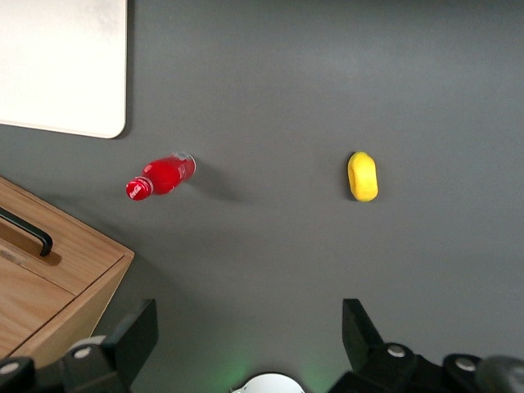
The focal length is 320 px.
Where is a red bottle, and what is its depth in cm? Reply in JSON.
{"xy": [166, 172], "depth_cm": 45.1}
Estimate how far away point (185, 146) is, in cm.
55.5
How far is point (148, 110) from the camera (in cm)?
54.0
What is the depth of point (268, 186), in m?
0.570
